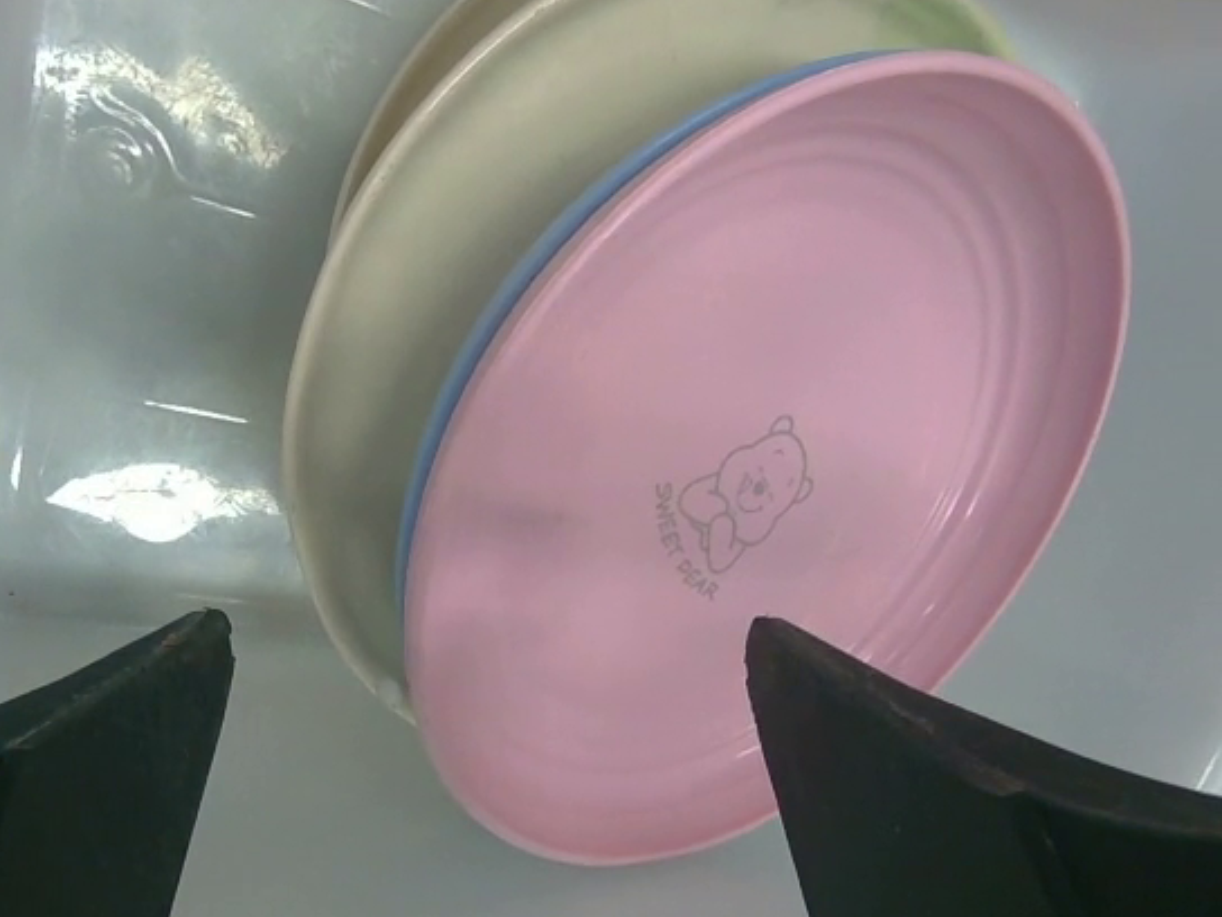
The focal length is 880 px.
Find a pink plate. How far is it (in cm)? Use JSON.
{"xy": [782, 434], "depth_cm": 21.3}
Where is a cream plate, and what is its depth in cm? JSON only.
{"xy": [382, 300], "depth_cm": 16.8}
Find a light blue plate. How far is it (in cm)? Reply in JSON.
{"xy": [436, 430], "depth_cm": 15.3}
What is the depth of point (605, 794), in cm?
23.0
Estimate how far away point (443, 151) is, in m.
0.159
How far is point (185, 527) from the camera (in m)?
0.247
